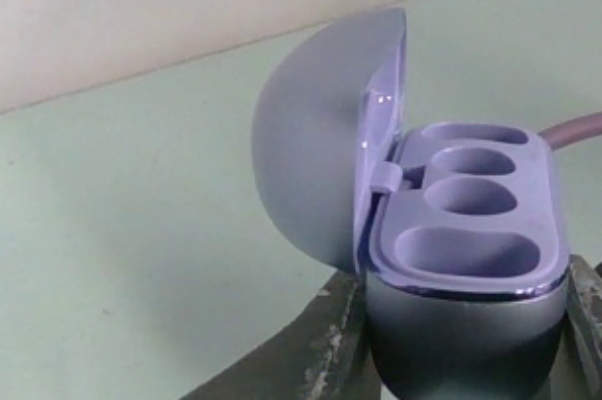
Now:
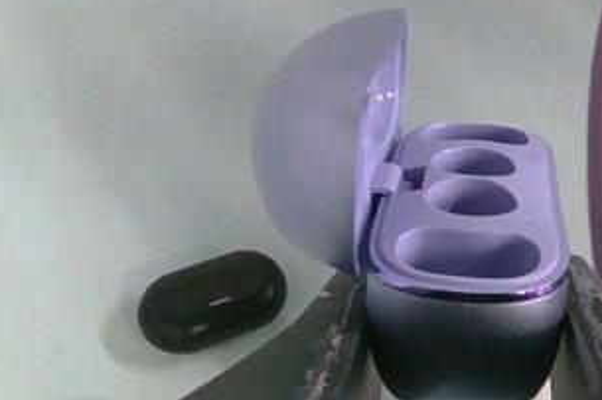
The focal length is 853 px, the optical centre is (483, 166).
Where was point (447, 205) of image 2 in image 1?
moved
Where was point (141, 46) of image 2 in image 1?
[173, 234]
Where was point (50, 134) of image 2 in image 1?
[90, 321]
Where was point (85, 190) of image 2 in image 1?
[121, 370]
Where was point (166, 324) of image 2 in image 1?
out of view
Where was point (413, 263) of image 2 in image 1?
moved
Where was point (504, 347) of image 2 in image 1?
on the gripper
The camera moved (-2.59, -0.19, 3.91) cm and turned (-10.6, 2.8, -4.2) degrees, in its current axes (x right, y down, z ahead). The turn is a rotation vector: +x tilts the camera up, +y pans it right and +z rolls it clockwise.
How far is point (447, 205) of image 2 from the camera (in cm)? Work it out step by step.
Match in image 1: it moved, so can't triangulate
Depth ≈ 12.3 cm
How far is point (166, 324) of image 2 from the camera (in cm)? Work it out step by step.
Match in image 1: out of view, so can't triangulate
Depth ≈ 37.3 cm
